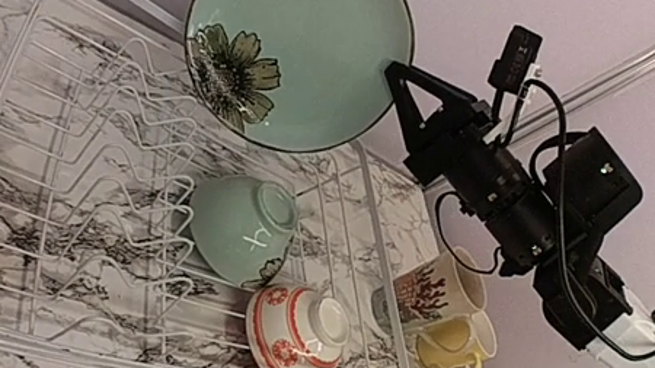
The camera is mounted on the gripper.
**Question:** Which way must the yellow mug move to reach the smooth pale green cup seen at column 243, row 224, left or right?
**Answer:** Left.

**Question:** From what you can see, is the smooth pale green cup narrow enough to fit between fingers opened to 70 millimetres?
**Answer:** No.

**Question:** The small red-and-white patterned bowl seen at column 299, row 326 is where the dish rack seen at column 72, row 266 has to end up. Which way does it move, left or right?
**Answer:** Right.

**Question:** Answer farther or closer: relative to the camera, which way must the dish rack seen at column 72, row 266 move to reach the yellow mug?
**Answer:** Farther.

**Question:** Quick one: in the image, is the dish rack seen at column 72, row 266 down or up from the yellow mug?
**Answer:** Up.

